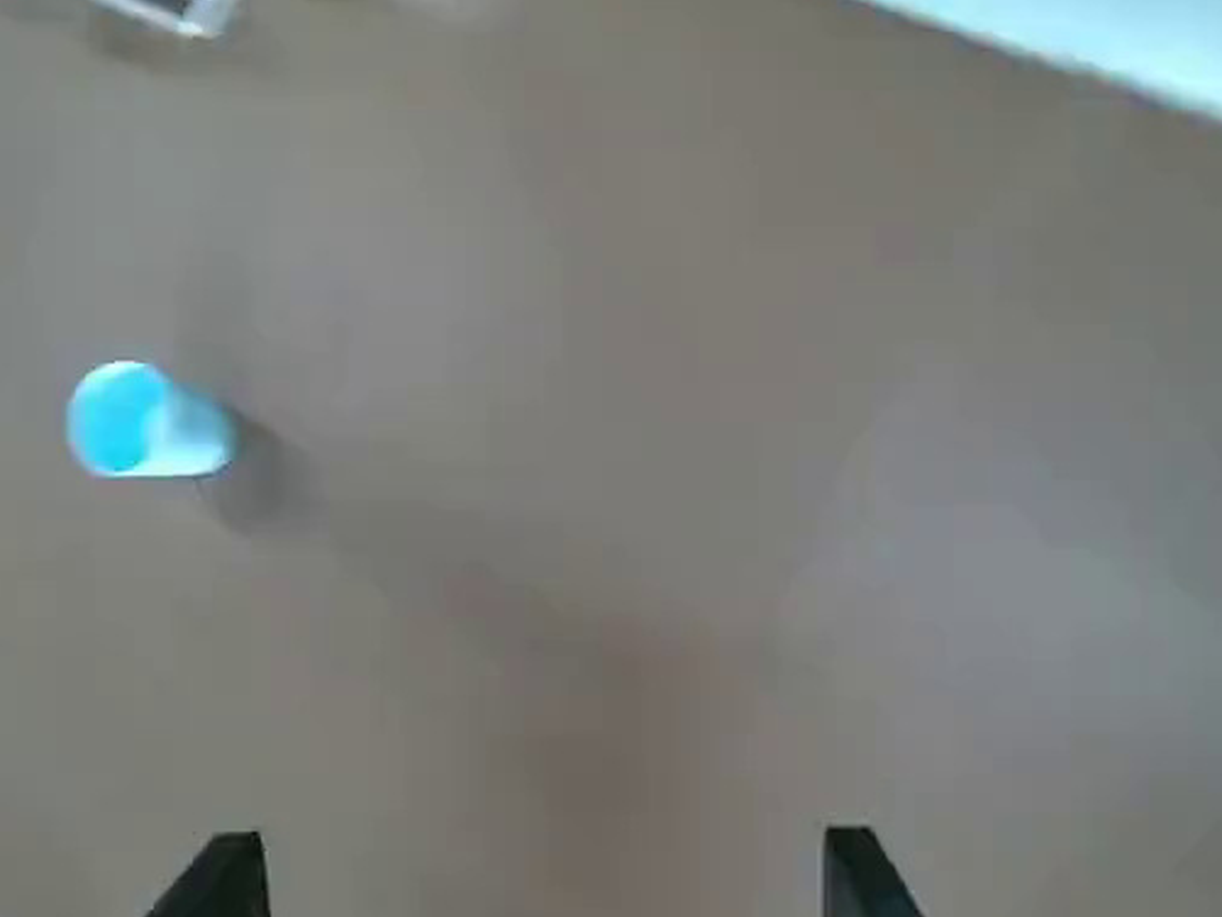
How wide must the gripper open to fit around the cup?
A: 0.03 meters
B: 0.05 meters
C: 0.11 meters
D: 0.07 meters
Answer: D
